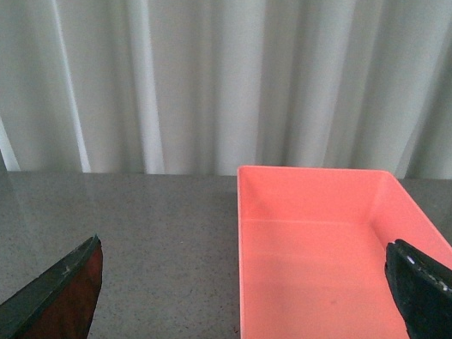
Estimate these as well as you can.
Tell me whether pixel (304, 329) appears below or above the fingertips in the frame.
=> Below.
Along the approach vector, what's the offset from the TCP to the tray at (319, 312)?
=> 20.7 cm.
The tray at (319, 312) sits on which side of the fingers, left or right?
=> Right.
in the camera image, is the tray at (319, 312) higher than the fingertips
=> No.
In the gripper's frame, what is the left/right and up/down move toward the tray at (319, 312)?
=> 12.9 cm right, 30.0 cm down.
